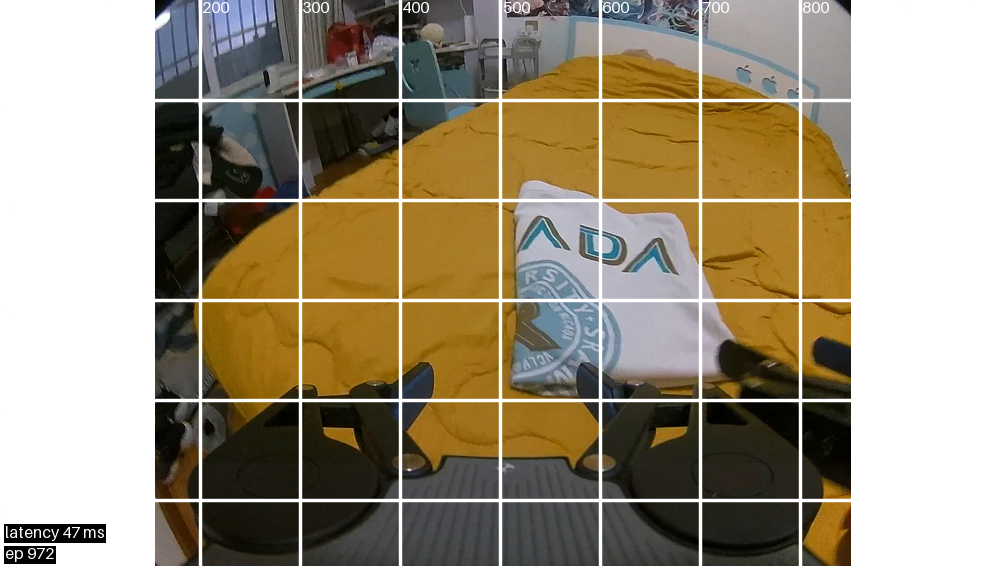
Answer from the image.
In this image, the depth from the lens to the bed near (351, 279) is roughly 0.33 m.
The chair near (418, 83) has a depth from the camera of 1.23 m.
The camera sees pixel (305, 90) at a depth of 1.54 m.
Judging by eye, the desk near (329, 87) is 1.63 m from the camera.
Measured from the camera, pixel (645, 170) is 0.65 m away.
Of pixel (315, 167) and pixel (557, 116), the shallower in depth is pixel (557, 116).
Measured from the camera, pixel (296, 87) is 1.46 m away.
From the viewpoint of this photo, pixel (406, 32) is 1.82 m away.
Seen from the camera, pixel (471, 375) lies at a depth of 0.26 m.
